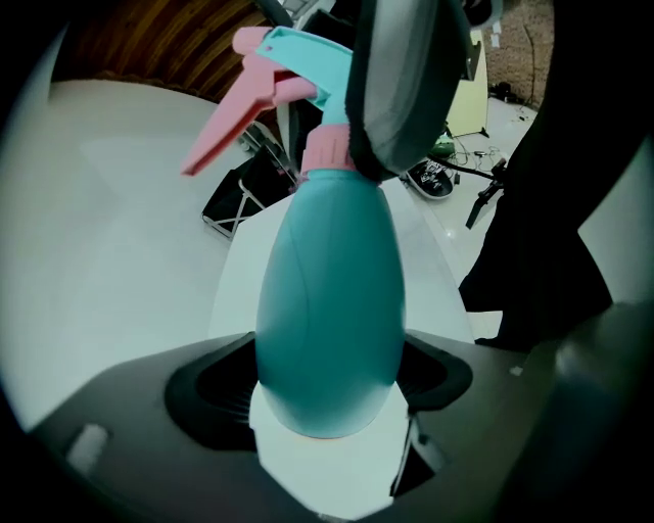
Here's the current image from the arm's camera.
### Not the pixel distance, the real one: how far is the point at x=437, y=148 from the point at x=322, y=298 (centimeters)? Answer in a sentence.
Measured point to point, the point at x=437, y=148 and the point at x=322, y=298 are 191.9 centimeters apart.

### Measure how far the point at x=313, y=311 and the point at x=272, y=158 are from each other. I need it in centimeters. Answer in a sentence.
Measured point to point, the point at x=313, y=311 and the point at x=272, y=158 are 188.8 centimeters apart.

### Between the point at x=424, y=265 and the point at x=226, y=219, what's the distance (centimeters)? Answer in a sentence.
The actual distance between the point at x=424, y=265 and the point at x=226, y=219 is close to 134.3 centimeters.

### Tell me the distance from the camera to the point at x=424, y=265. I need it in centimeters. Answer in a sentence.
From the viewpoint of this photo, the point at x=424, y=265 is 23.5 centimeters away.

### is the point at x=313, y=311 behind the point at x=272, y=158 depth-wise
no

